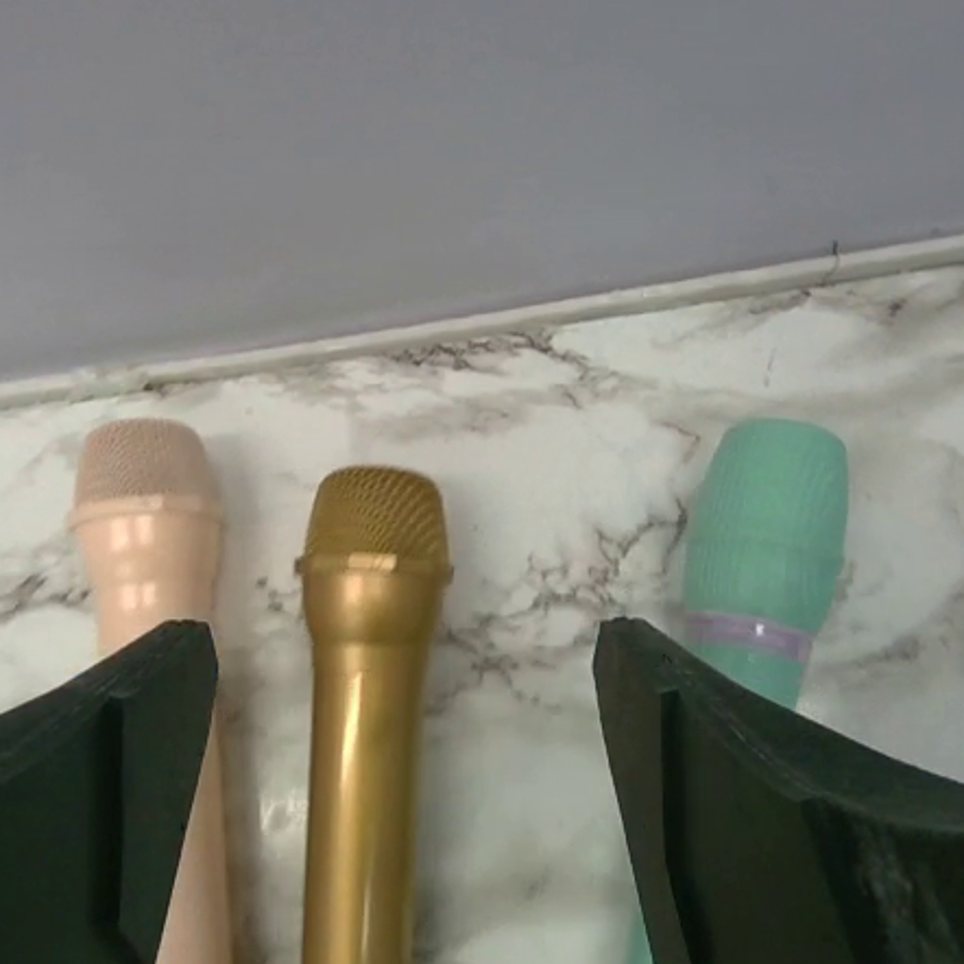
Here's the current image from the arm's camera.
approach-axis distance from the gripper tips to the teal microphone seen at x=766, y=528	7.7 cm
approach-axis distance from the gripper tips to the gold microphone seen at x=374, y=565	7.4 cm
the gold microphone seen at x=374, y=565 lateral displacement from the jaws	left 1.3 cm
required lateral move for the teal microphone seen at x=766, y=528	right
